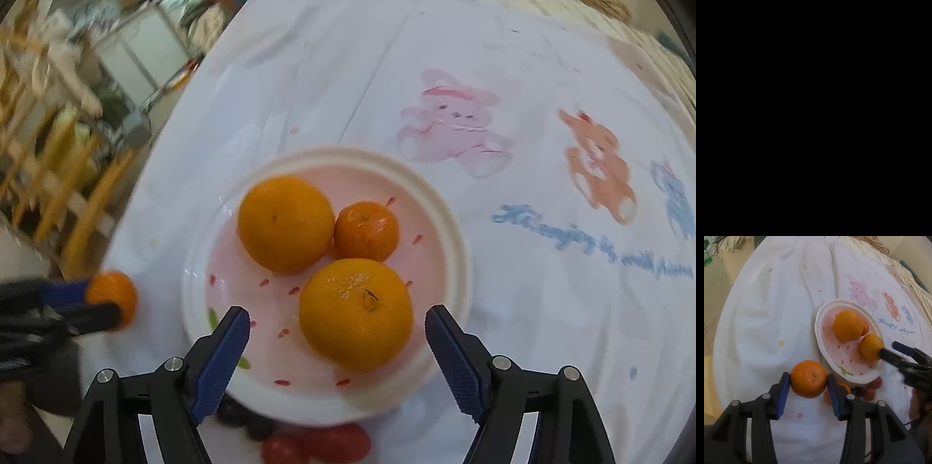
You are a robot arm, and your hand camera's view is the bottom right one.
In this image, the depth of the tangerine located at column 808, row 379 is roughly 10.6 cm.
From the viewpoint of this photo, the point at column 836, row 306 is 23.3 cm away.
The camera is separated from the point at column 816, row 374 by 11.1 cm.
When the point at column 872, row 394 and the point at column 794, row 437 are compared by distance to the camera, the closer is the point at column 794, row 437.
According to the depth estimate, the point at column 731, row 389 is 12.5 cm from the camera.
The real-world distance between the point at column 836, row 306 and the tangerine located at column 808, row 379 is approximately 18.8 cm.
